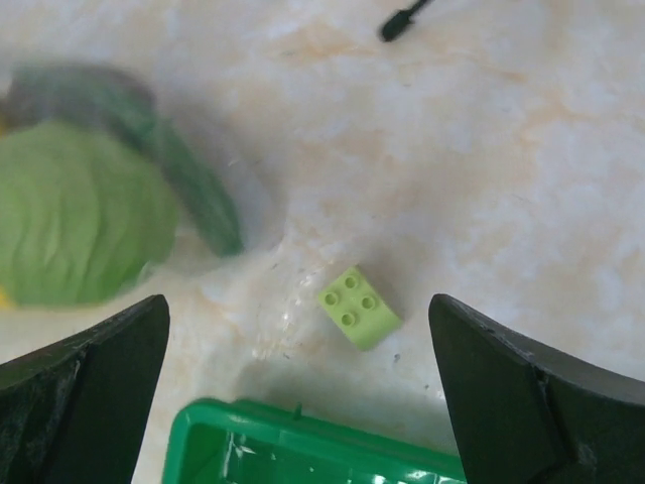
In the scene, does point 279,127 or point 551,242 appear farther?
point 279,127

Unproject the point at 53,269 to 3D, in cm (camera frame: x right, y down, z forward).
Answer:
(-11.6, 1.2, 18.4)

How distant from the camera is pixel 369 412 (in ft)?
0.937

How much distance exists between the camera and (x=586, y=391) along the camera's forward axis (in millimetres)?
72

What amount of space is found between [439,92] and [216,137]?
6.23 inches

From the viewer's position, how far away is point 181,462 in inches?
9.50

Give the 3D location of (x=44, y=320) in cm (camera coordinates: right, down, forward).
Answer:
(-21.5, 6.1, 32.9)

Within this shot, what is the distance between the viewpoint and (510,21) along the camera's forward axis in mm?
285

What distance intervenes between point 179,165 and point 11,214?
0.316 feet

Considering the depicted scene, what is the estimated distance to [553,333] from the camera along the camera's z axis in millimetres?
270

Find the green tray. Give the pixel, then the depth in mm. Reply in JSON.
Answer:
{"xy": [306, 444], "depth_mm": 233}

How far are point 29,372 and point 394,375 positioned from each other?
0.237 m

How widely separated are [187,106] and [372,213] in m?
0.158

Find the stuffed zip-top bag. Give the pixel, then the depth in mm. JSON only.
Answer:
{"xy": [66, 212], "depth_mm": 184}

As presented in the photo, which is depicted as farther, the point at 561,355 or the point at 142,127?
the point at 142,127

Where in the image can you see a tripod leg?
(405, 16)

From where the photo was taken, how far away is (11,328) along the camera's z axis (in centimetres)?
33.4

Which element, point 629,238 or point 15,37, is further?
point 15,37

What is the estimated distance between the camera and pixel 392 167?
0.959 feet

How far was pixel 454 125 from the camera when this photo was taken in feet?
0.943
